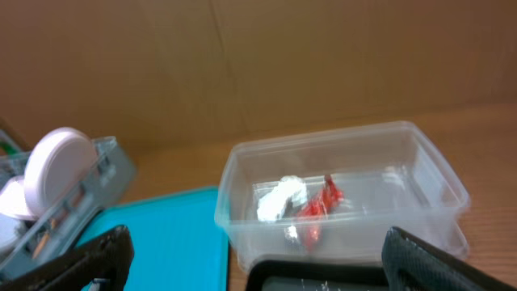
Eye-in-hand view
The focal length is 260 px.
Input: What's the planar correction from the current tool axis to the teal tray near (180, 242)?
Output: 13.9cm to the left and 28.6cm down
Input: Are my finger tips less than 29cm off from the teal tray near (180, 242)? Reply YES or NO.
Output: NO
